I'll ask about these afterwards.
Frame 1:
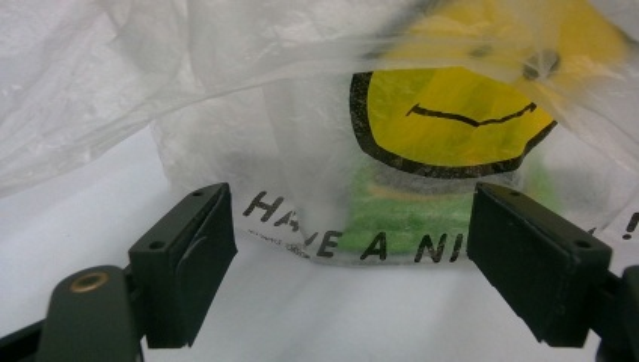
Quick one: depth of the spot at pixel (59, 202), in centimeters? 17.3
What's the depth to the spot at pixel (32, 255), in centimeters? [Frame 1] 15.9
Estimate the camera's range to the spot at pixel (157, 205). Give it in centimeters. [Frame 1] 17.5
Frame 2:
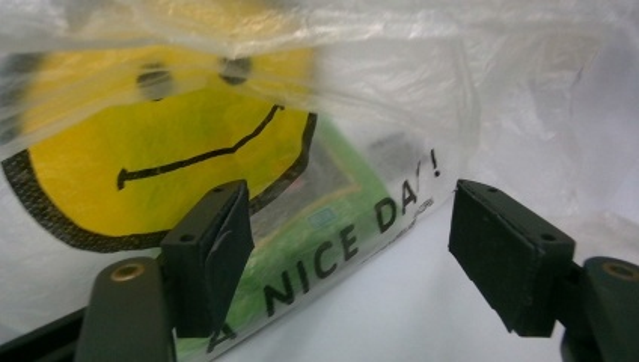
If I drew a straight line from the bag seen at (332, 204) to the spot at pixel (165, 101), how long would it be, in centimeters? 8.6
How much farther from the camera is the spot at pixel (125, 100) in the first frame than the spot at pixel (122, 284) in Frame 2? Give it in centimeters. 14.3
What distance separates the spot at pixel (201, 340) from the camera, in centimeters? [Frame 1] 14.6
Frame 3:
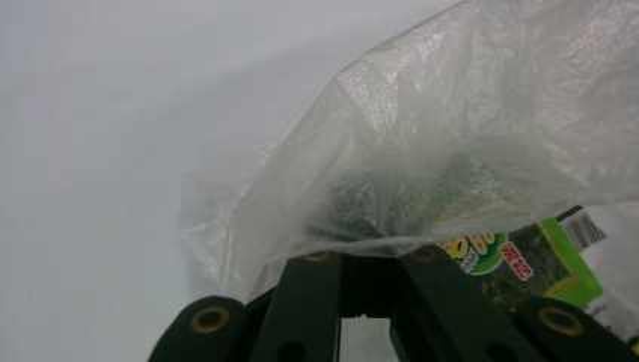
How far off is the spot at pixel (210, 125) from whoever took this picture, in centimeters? 19.4
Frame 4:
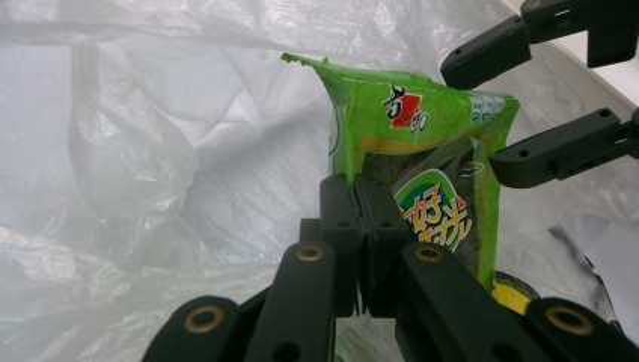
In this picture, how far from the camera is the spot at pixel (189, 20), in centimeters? 24.6
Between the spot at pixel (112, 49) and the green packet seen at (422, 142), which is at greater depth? spot at pixel (112, 49)
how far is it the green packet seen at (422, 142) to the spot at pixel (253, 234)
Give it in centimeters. 11.1
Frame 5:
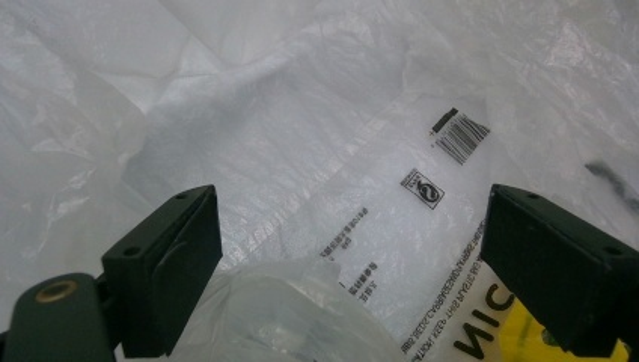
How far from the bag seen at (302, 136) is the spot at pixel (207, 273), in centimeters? 10.0
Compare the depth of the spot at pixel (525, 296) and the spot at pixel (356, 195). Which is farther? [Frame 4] spot at pixel (525, 296)
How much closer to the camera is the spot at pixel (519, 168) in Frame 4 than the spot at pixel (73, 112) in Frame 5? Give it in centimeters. 2.6
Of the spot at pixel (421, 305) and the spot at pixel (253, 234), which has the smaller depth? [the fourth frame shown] spot at pixel (421, 305)
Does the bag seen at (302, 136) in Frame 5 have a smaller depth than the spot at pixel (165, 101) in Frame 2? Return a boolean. False
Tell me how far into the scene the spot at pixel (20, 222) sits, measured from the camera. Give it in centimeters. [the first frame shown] 16.6
